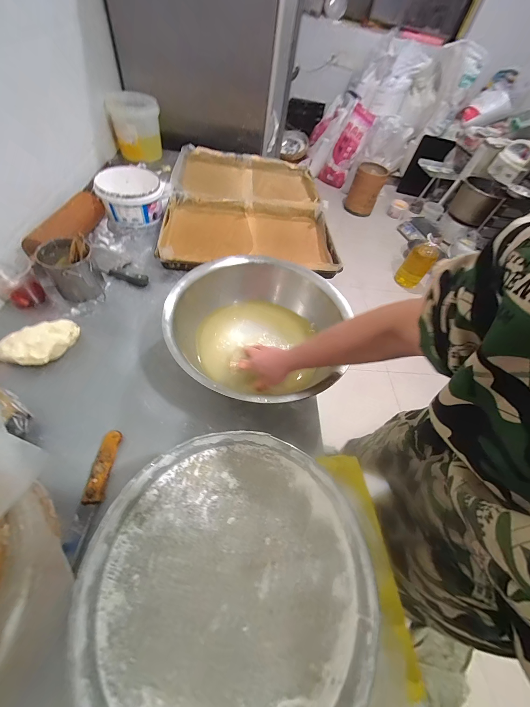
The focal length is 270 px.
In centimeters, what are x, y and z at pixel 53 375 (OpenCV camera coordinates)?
(-47.8, 5.0, 60.5)

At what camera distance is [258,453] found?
0.408m

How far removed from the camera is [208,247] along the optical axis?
34.85 inches

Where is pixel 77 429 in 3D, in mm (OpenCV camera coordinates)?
(-390, 157, 556)

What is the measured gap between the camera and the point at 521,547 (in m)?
0.180

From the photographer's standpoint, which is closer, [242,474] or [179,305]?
[242,474]

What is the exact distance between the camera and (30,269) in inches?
26.63

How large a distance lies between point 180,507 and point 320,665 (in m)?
0.223

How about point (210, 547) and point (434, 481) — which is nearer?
point (210, 547)

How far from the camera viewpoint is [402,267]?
211.8 centimetres

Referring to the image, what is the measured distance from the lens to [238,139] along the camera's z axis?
4.590 feet

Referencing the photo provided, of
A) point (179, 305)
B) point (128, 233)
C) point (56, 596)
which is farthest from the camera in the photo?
point (128, 233)

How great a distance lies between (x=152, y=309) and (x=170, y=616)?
0.650m

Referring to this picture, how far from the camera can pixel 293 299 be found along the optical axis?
740 mm

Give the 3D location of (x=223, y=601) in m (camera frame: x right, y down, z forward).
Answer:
(-0.048, 0.281, 0.304)

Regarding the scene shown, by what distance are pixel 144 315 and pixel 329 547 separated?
675 mm

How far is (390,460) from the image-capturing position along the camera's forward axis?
0.535m

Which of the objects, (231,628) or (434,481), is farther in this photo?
(434,481)

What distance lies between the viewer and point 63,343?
605 mm

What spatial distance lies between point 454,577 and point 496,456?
0.270 meters

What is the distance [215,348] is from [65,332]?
0.338 meters

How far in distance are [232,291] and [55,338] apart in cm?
41.7

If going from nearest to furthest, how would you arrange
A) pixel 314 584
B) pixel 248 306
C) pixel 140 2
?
pixel 314 584 < pixel 248 306 < pixel 140 2
